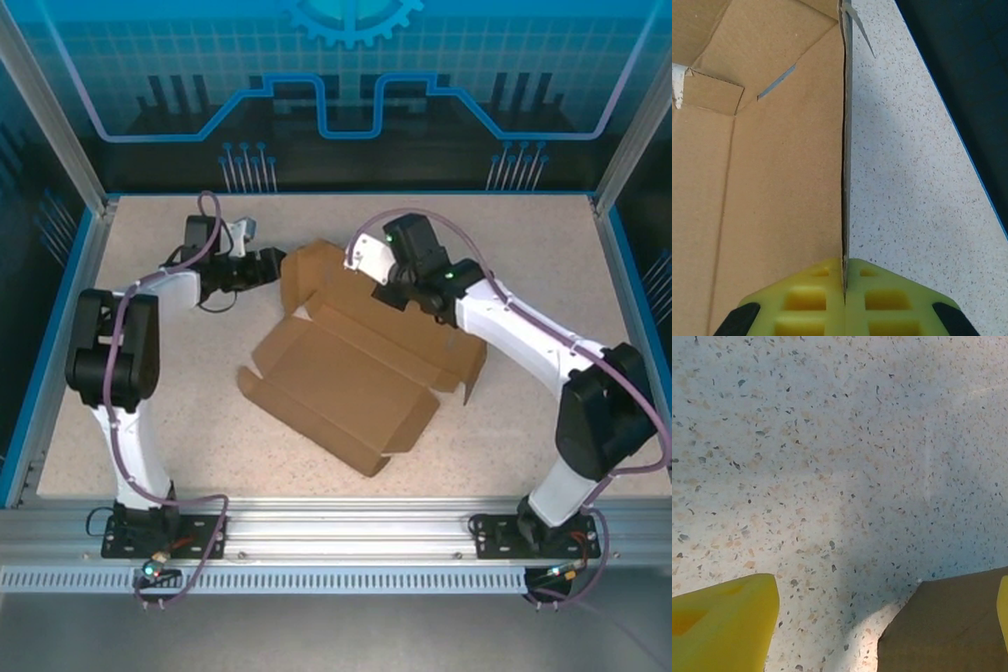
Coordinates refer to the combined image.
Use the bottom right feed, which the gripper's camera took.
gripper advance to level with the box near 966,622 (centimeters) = 2.8
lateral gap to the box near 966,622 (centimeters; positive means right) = +3.5
